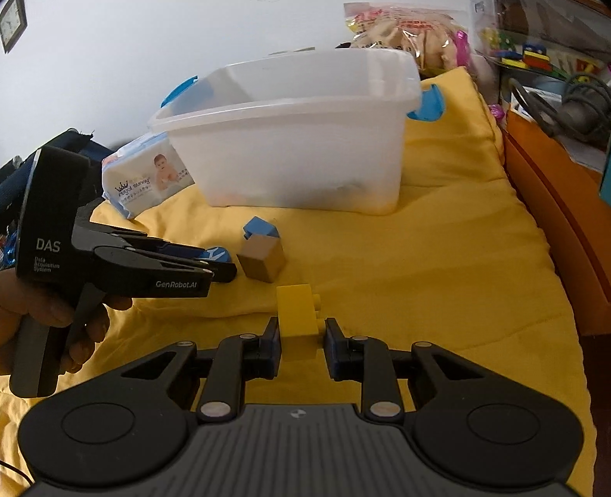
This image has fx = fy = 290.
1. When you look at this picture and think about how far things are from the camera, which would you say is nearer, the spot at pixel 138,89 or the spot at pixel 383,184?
The spot at pixel 383,184 is closest.
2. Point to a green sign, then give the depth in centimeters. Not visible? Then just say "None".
None
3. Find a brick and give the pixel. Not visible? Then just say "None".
298,319
